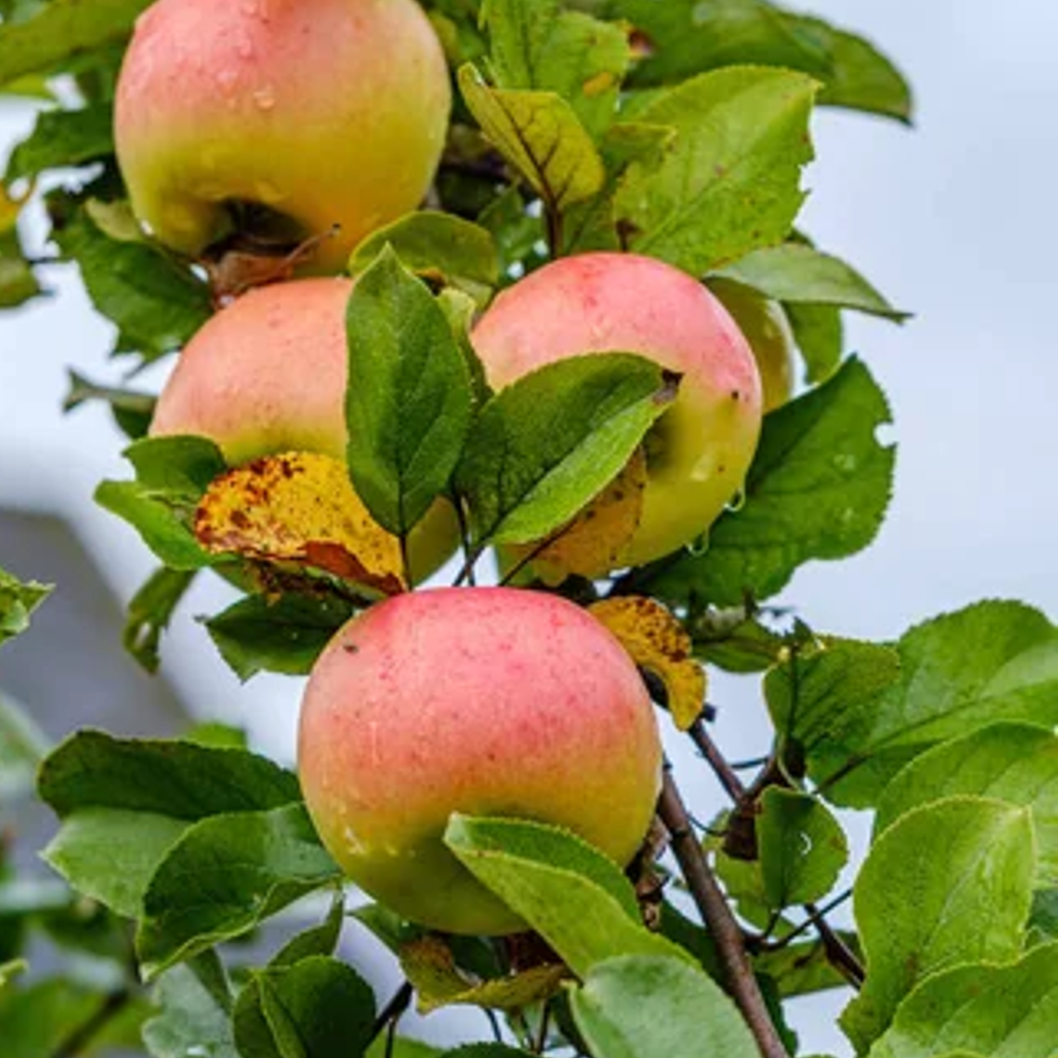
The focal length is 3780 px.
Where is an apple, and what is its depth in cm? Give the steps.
Location: (472, 743)
Endpoints: (304, 789), (644, 690)
Apparent span = √((644 − 304)² + (789 − 690)²) = 354 px
Physical span ≈ 6.8 cm
Depth = focal length × physical span / apparent span = 3780 × 6.8 / 354 = 72.6 cm
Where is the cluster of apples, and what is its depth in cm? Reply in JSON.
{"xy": [281, 374], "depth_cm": 80.8}
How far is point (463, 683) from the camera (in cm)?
71.9
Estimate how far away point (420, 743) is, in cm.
71.8
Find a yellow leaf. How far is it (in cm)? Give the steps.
Location: (298, 522)
Endpoints: (205, 492), (400, 561)
Apparent span = √((400 − 205)² + (561 − 492)²) = 207 px
Physical span ≈ 4.2 cm
Depth = focal length × physical span / apparent span = 3780 × 4.2 / 207 = 76.7 cm
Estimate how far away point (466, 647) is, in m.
0.72
